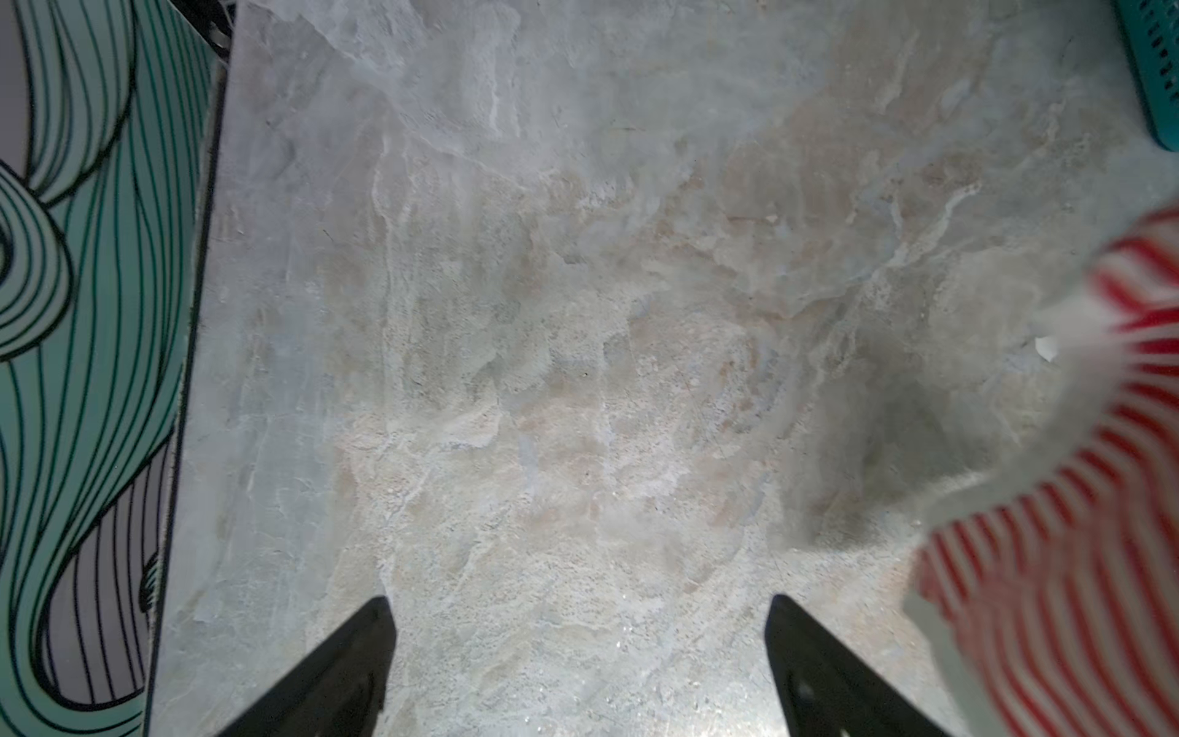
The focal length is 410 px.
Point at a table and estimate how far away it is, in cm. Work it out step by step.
Pixel: (894, 447)
Edges: (194, 368), (1059, 368)
Apparent span = 1059 - 194 = 865 px
Real span ~ 55.3 cm
Distance = focal length * real span / apparent span = 410 * 55.3 / 865 = 26.2 cm
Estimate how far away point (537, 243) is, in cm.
28.0
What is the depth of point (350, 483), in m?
0.25
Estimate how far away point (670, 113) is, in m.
0.30
